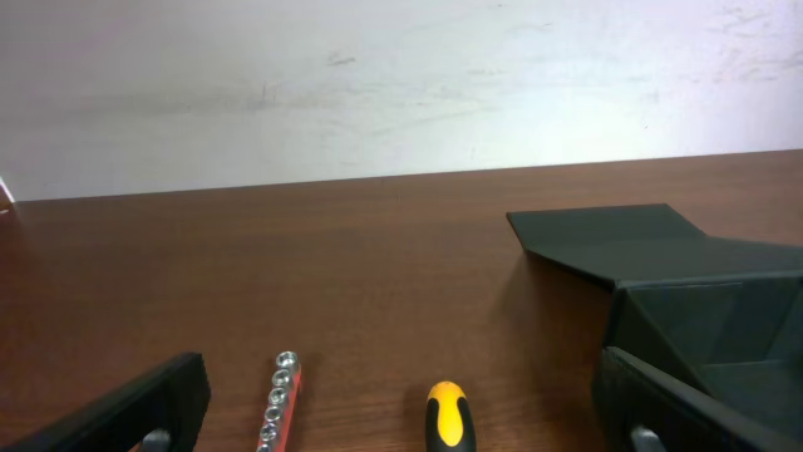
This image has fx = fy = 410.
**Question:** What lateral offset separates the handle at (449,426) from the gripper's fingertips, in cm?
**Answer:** I'd say 2.7 cm to the right.

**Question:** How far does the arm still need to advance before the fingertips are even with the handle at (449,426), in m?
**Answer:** About 0.086 m.

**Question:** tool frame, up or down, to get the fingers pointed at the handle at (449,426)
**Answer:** Move down.

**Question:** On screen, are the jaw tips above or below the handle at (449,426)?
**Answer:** The jaw tips appear above the handle at (449,426) in the image.

